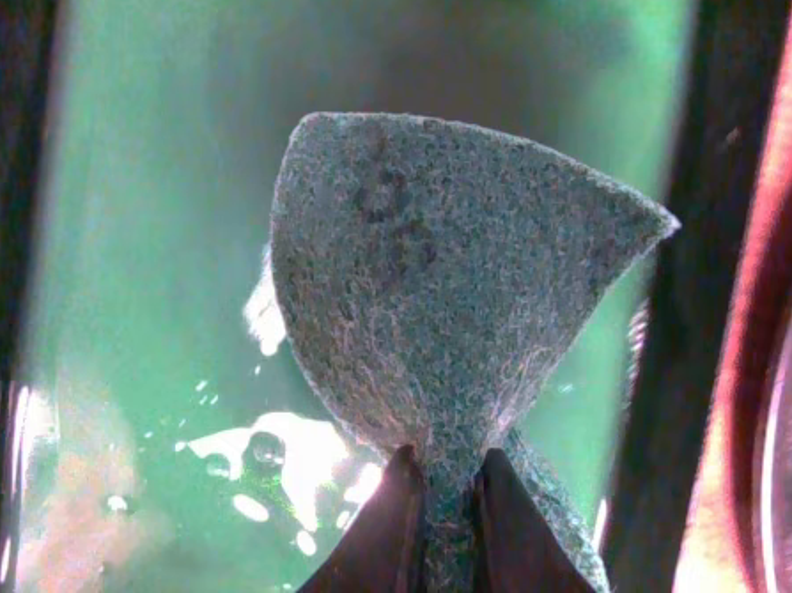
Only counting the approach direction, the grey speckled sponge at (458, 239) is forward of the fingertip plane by 0.4 in.
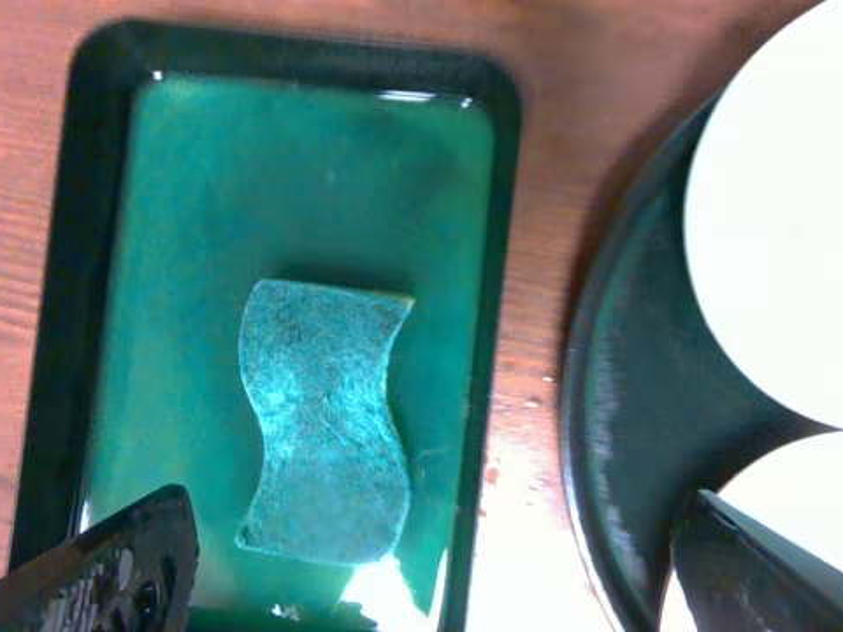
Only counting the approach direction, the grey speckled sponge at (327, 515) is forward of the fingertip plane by 4.2 in.
